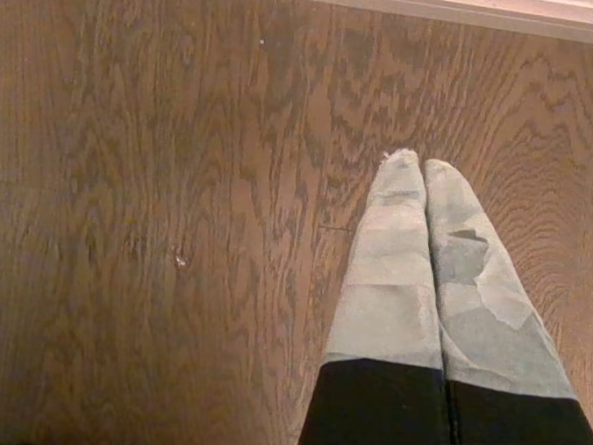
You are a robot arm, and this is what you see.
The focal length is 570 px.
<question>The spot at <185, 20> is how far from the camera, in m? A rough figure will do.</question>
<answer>0.56 metres</answer>
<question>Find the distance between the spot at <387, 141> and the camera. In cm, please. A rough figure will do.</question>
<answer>55 centimetres</answer>
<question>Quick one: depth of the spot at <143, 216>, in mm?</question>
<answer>584 millimetres</answer>
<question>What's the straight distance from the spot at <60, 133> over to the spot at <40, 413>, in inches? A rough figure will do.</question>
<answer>11 inches</answer>
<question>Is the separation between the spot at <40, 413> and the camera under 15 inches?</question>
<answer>No</answer>
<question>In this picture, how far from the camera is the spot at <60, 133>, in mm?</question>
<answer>587 millimetres</answer>
